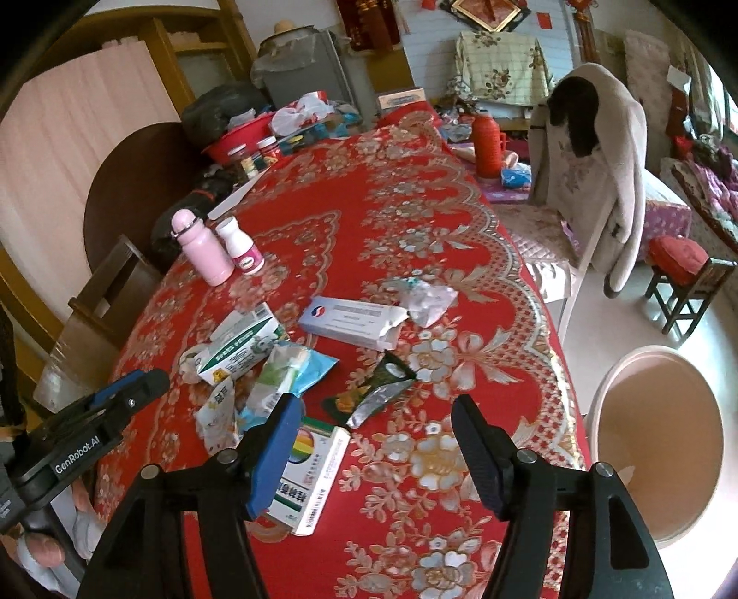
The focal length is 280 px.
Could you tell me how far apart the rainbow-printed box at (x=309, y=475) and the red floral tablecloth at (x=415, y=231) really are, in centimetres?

My estimate is 37.0 centimetres.

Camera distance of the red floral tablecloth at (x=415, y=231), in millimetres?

That's 427 millimetres.

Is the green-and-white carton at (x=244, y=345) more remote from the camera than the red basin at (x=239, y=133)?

No.

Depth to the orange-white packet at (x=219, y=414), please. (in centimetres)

Close to 28.5 centimetres.

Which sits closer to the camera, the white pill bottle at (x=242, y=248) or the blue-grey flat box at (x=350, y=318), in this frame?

Should be the blue-grey flat box.

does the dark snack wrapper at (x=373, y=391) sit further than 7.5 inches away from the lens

Yes.

